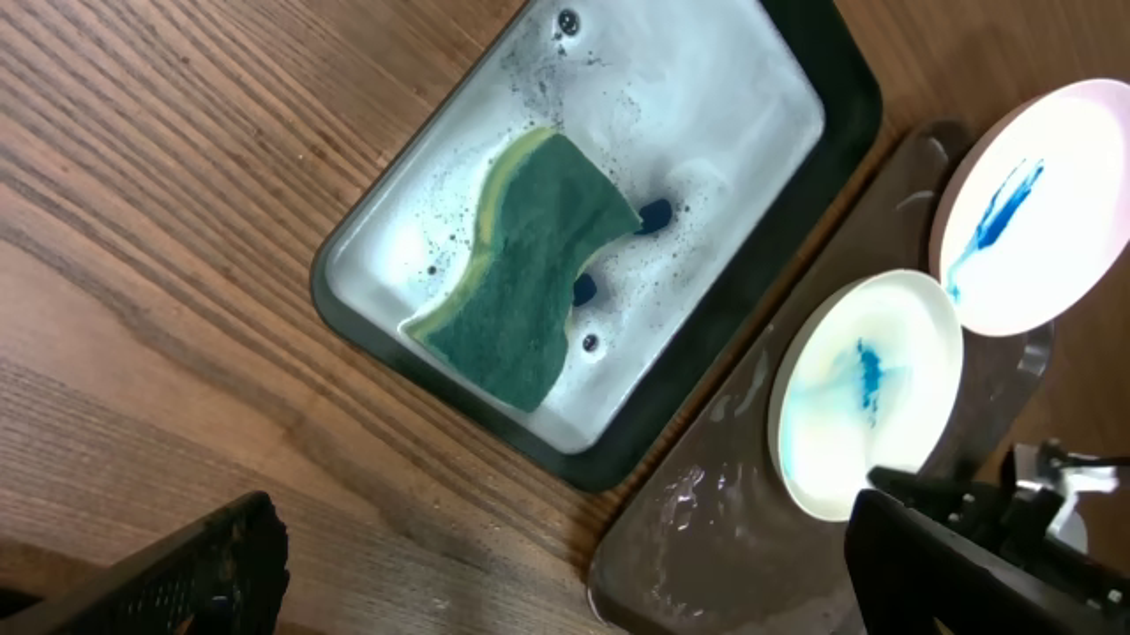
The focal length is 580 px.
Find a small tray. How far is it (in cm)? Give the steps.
Position in the image: (712, 97)
Endpoints: (465, 79), (760, 297)
Size in the image = √((760 − 465)² + (297 − 79)²) = 367 px
Physical size ≈ 18.8 cm
Depth = focal length × physical size ÷ size in the image = 580 × 18.8 ÷ 367 = 29.7 cm
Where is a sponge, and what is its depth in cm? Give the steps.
Position in the image: (555, 210)
Endpoints: (466, 377), (587, 159)
Size in the image = √((587 − 466)² + (377 − 159)²) = 249 px
Physical size ≈ 10.9 cm
Depth = focal length × physical size ÷ size in the image = 580 × 10.9 ÷ 249 = 25.4 cm
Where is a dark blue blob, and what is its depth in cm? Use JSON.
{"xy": [657, 212], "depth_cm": 30.6}
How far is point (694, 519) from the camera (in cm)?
37.4
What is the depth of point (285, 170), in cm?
23.5
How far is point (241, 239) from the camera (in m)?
0.234
